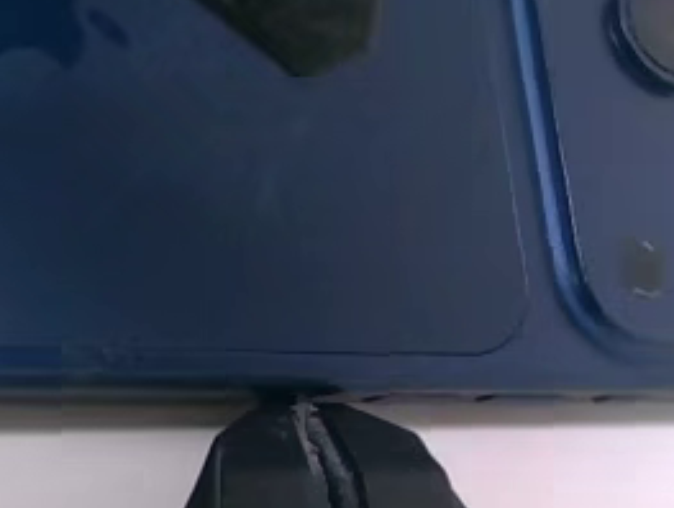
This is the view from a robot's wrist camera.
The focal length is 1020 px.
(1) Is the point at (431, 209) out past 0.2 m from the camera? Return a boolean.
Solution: False
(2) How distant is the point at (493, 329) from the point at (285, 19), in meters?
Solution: 0.04 m
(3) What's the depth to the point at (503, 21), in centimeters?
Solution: 13 cm
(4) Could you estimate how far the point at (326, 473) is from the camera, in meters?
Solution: 0.08 m
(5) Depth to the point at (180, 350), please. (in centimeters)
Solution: 9 cm
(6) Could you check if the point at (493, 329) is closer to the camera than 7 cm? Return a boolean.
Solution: False
